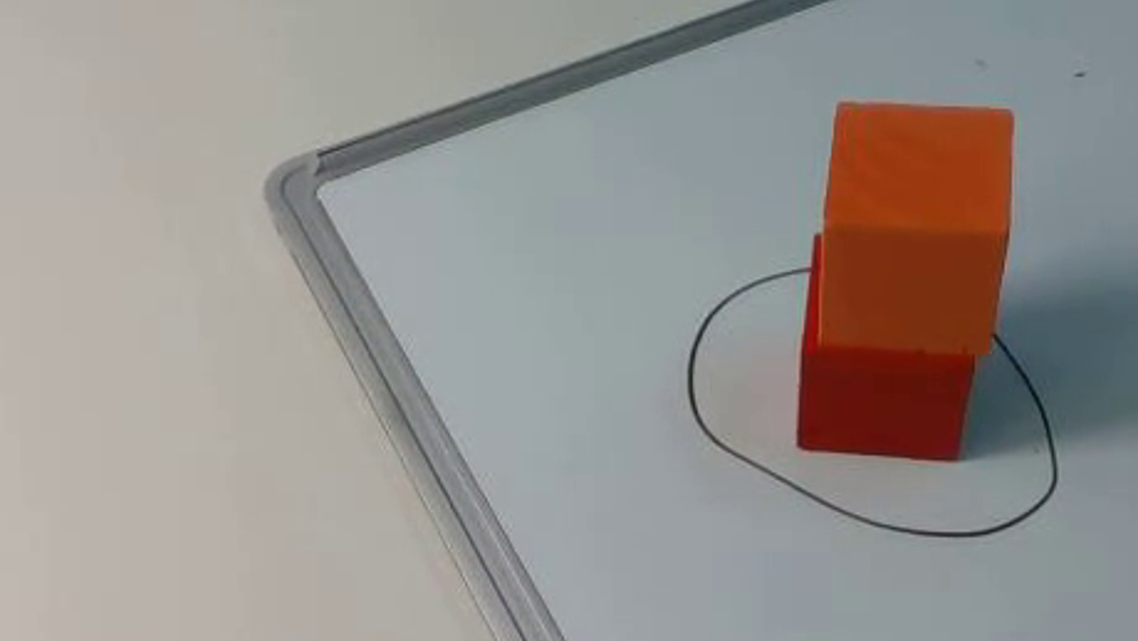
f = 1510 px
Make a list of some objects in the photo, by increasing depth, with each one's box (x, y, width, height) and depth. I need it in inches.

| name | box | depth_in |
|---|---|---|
| orange cube | [819, 101, 195, 255] | 15.9 |
| red cube | [797, 238, 180, 222] | 18.0 |

